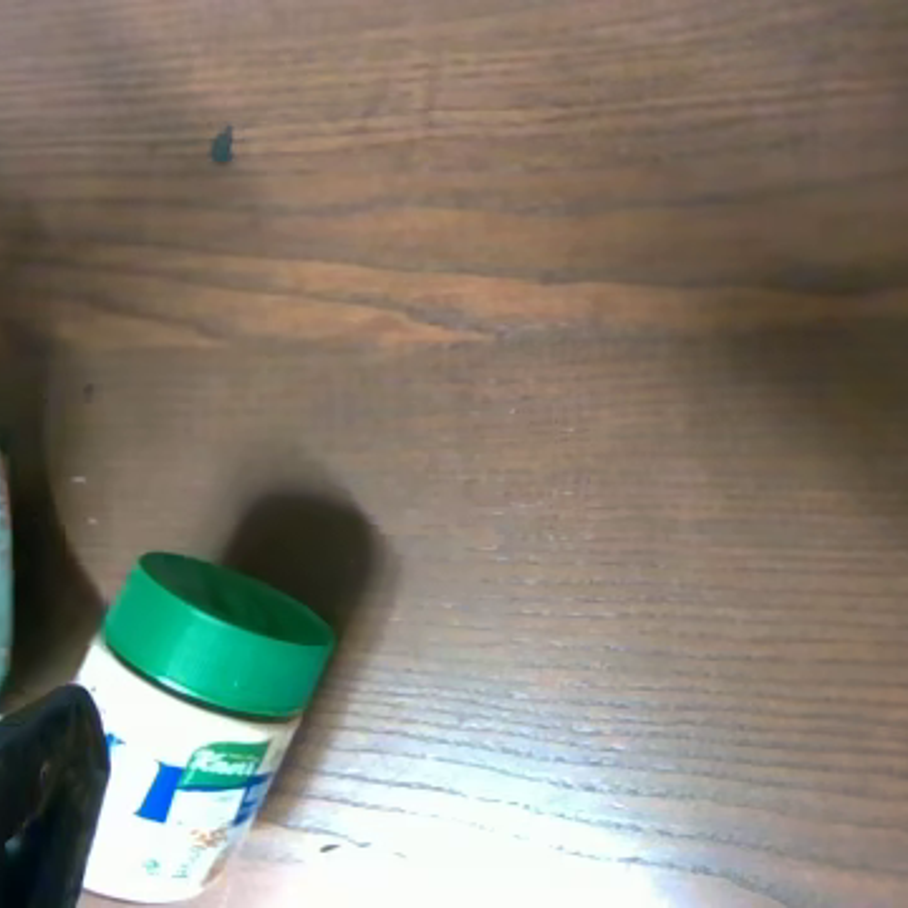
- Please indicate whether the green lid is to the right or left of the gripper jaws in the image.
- Left.
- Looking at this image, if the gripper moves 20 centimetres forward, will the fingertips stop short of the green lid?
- No.
